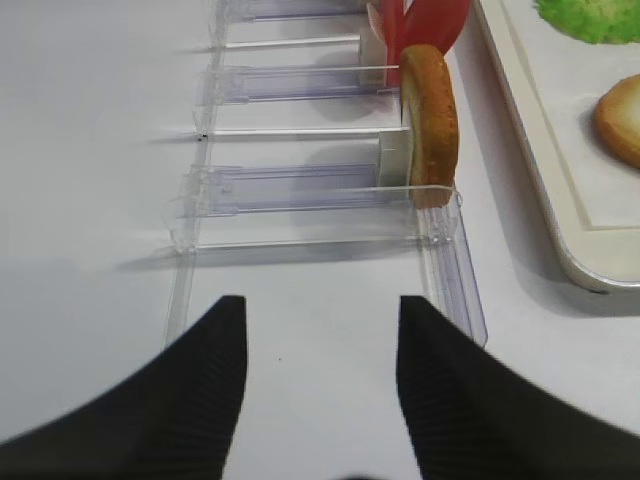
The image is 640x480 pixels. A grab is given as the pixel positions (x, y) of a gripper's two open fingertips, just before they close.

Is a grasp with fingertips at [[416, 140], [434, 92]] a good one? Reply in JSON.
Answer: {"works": false, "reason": "too_narrow"}

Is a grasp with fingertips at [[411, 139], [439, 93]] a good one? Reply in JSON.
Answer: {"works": false, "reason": "too_narrow"}

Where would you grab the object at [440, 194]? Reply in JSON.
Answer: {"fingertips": [[391, 120], [460, 110]]}

